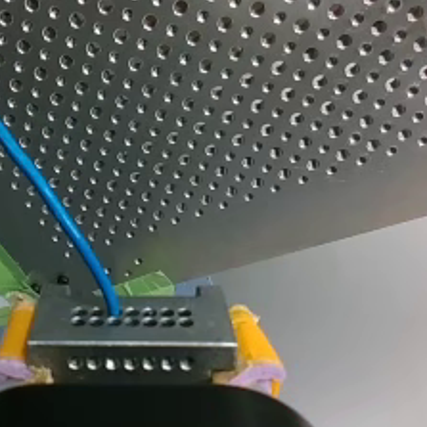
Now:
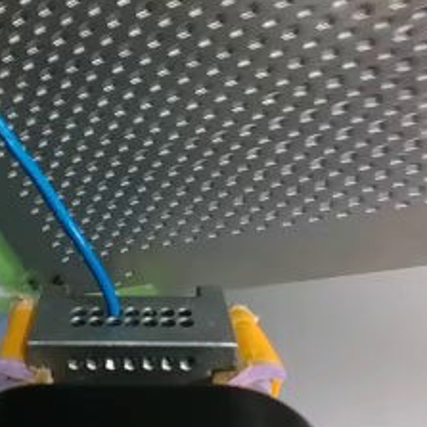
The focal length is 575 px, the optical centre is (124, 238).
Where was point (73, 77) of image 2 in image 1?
[51, 47]
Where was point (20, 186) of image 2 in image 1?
[11, 178]
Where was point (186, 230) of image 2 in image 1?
[193, 204]
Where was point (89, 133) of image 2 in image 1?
[75, 108]
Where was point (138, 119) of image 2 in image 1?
[127, 85]
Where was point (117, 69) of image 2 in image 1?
[98, 31]
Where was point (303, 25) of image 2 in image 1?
out of view
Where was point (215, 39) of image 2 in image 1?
out of view
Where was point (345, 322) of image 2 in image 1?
[369, 289]
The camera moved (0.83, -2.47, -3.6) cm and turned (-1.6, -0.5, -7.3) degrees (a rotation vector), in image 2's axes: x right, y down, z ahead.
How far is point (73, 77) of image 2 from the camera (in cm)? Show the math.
Same point in image 1: (51, 47)
Lens distortion: small
Corrected for the turn = (51, 47) rotated by (1.6, 0.5, 7.3) degrees = (81, 22)
Disparity in y = 22 - 77 = -55 px
Pixels from centre = 22 - 238 = -216 px
Depth = (focal length · move down - pixels from centre · move ahead) / disparity = (575 · (-2.47) - (-216) · (-3.6)) / (-55) = (-1420.25 - 777.6) / (-55) = -2197.85 / (-55) = 40.0 cm
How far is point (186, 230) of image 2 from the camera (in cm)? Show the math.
Same point in image 1: (193, 204)
Lens distortion: small
Corrected for the turn = (193, 204) rotated by (1.6, 0.5, 7.3) degrees = (203, 197)
Disparity in y = 197 - 230 = -33 px
Pixels from centre = 197 - 238 = -41 px
Depth = (focal length · move down - pixels from centre · move ahead) / disparity = (575 · (-2.47) - (-41) · (-3.6)) / (-33) = (-1420.25 - 147.6) / (-33) = -1567.85 / (-33) = 47.5 cm
